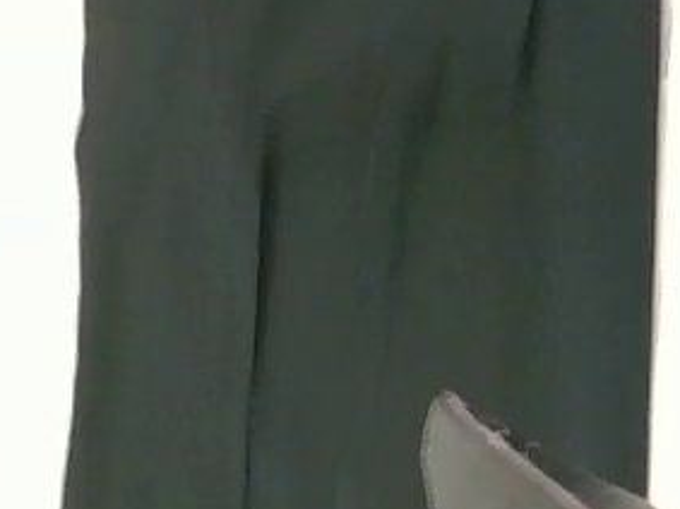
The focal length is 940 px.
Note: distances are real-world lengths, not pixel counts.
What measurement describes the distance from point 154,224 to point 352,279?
10.4 centimetres

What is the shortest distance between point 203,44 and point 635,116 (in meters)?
0.186

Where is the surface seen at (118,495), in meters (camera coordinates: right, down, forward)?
(-0.103, 0.113, 0.426)

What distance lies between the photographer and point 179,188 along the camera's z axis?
41.9cm

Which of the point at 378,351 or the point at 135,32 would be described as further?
the point at 135,32

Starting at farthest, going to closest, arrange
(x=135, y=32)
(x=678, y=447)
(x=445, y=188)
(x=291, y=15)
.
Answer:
1. (x=135, y=32)
2. (x=291, y=15)
3. (x=445, y=188)
4. (x=678, y=447)

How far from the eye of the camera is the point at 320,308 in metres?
0.383

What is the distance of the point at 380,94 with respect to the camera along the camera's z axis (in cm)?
37.3

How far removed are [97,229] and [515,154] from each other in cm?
20.2

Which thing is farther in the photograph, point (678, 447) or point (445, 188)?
point (445, 188)

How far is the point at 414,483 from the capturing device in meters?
0.361

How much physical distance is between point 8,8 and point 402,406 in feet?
0.971

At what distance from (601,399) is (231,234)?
163mm

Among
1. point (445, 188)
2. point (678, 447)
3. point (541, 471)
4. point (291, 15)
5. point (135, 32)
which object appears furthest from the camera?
point (135, 32)

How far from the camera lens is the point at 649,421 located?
327mm

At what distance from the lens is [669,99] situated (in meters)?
0.332

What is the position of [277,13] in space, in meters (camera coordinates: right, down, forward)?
(-0.027, -0.101, 0.399)

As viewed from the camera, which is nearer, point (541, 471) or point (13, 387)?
point (541, 471)

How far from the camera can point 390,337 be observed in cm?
36.9

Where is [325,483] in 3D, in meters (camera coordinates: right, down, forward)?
(-0.006, 0.092, 0.378)

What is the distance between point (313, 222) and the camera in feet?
1.264

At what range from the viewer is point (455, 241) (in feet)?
1.171

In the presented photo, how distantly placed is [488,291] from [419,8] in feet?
0.362
